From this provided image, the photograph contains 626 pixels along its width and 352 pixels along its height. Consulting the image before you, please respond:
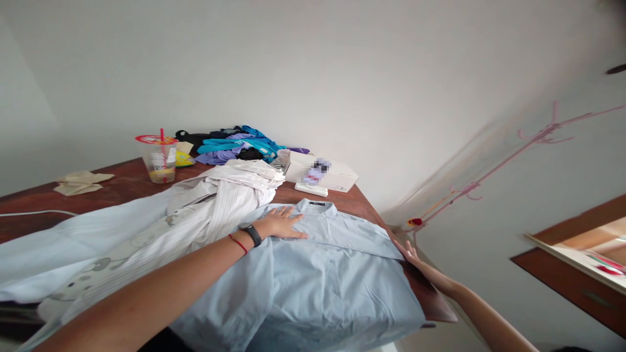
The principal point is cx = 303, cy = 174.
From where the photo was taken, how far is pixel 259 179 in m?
0.503

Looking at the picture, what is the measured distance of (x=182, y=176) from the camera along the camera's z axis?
550 mm

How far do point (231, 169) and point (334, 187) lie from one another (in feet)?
1.530

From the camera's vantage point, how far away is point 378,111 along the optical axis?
105.5 centimetres

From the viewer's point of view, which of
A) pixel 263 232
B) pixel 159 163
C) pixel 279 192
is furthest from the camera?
pixel 279 192

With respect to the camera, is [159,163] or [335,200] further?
[335,200]

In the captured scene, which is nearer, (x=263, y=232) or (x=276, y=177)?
(x=263, y=232)

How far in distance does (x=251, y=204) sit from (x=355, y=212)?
0.426 metres

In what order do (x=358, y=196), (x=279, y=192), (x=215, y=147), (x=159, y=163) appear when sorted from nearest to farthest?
1. (x=159, y=163)
2. (x=279, y=192)
3. (x=215, y=147)
4. (x=358, y=196)

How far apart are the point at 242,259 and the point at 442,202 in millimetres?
1578

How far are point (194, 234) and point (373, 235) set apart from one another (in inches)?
19.80

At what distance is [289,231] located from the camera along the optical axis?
382 millimetres

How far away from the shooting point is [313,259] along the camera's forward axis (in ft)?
1.134

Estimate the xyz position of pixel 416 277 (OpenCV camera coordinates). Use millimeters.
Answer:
(298, 359, 397)

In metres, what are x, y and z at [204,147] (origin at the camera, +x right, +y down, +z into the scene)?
(-0.447, -0.156, 0.685)

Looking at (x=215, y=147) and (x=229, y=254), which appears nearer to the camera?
(x=229, y=254)

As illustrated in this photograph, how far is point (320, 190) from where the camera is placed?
2.181ft

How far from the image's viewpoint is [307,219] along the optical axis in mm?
484

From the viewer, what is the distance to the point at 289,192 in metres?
0.615

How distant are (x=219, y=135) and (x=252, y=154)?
0.870 ft

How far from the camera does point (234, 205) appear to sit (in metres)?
0.387

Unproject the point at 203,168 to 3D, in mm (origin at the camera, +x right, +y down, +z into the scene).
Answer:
(-423, -31, 637)

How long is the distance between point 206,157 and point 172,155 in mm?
231
